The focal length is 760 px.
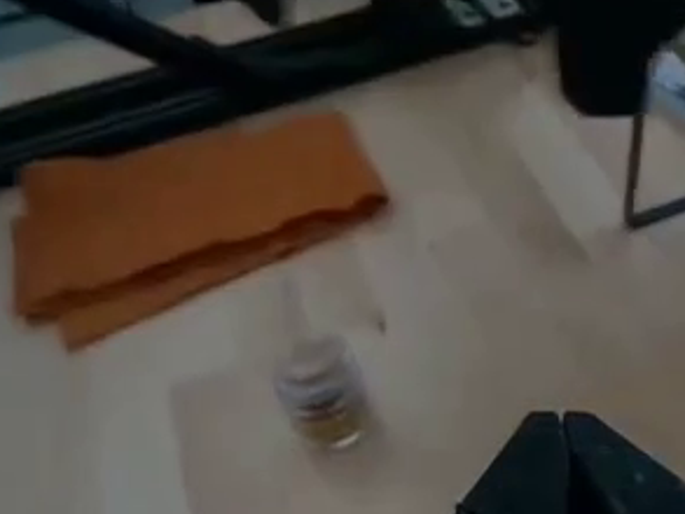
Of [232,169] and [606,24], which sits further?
[232,169]

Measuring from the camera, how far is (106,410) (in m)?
0.45

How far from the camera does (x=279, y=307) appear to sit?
47.5 centimetres

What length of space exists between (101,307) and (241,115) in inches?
7.67

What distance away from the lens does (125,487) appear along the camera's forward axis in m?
0.41

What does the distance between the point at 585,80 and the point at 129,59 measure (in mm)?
556

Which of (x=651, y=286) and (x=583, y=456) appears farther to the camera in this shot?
(x=651, y=286)

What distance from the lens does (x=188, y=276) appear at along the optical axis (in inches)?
19.88

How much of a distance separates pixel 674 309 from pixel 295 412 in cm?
21.9

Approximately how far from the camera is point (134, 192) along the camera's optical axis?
0.55 metres

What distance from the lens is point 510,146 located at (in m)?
0.54

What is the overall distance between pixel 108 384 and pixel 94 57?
0.36 meters

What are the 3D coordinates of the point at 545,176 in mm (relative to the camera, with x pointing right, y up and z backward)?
(139, 56, -508)

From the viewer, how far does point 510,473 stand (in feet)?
0.26

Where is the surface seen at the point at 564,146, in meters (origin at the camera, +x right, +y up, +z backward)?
(0.157, 0.079, -0.525)

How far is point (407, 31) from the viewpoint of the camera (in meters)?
0.62

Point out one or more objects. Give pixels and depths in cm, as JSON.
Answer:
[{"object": "small jar", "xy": [321, 396], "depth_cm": 36.8}]

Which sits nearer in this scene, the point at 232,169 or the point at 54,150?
the point at 232,169
